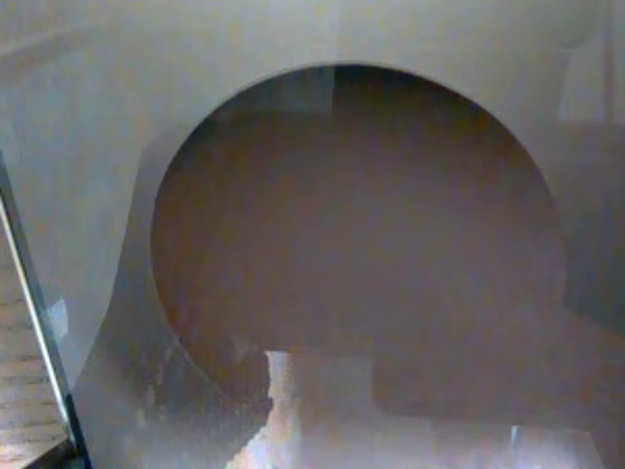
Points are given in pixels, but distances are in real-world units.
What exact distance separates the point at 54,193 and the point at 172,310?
1.8 centimetres

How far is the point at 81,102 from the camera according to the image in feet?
0.23

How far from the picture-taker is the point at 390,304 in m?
0.07

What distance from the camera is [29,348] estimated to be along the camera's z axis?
9.6 cm

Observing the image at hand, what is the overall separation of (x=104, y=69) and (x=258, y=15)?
0.056ft

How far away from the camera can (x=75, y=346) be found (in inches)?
3.28

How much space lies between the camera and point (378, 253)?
2.86 inches

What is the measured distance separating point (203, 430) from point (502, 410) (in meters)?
0.04

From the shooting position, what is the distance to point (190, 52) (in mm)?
67

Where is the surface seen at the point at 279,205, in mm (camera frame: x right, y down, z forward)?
(-3, -3, 72)

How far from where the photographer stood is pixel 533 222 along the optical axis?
0.224 ft

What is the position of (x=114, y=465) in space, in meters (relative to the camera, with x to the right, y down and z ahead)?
(-0.025, 0.030, 0.089)

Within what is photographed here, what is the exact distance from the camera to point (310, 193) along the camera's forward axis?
71mm

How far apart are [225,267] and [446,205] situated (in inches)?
1.00

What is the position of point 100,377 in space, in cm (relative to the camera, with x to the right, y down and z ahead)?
(-2.5, 1.7, 8.4)

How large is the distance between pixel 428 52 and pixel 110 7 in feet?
0.10

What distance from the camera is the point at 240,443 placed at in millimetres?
85
